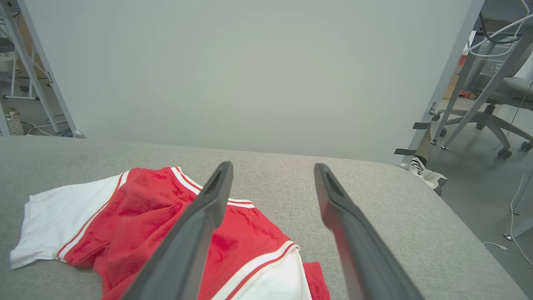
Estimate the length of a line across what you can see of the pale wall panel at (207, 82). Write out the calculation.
Real size ~ 116.5 cm
Opposite edges: (57, 82), (437, 82)
Size in the image = 437 - 57 = 380 px
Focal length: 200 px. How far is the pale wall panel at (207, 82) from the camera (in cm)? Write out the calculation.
Depth = focal length * real size / size in the image = 200 * 116.5 / 380 = 61.3 cm
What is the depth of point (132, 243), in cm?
18.8
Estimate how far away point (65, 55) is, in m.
0.60
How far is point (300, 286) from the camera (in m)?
0.19
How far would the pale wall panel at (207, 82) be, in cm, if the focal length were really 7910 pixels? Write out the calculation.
Depth = focal length * real size / size in the image = 7910 * 116.5 / 380 = 2425.0 cm
